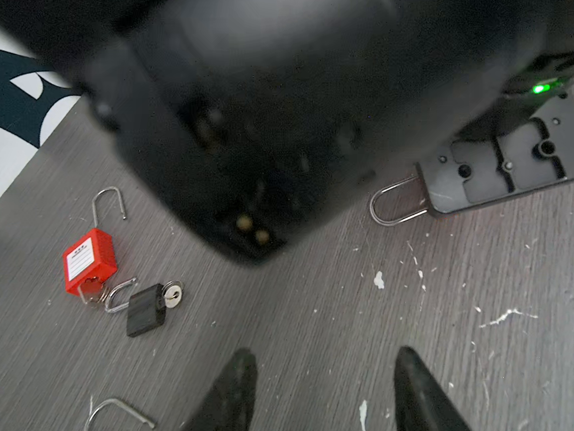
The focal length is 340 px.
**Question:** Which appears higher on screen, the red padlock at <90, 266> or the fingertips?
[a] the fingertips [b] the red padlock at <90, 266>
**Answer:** b

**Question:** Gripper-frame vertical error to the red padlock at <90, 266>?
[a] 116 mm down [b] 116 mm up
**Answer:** a

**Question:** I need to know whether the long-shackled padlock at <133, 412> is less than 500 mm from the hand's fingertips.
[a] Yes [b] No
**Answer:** a

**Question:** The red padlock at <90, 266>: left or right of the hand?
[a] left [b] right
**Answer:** a

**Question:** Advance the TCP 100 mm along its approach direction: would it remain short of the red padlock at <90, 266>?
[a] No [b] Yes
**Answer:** b

